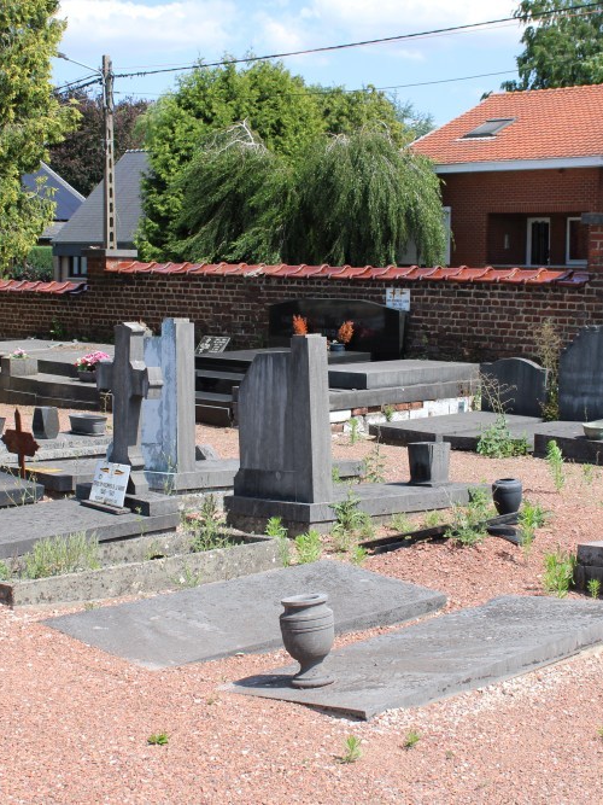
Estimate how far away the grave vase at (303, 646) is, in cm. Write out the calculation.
Endpoints: (303, 594), (315, 687)
Real size ≈ 38.2 cm
Size in the image = √((315 − 303)² + (687 − 594)²) = 94 px
Focal length ≈ 1270 px
Distance = focal length × real size / size in the image = 1270 × 38.2 / 94 = 516.1 cm
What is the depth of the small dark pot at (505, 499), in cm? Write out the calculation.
Endpoints: (506, 478), (506, 514)
Real size ≈ 24.5 cm
Size in the image = 514 − 478 = 36 px
Distance = focal length × real size / size in the image = 1270 × 24.5 / 36 = 864.3 cm
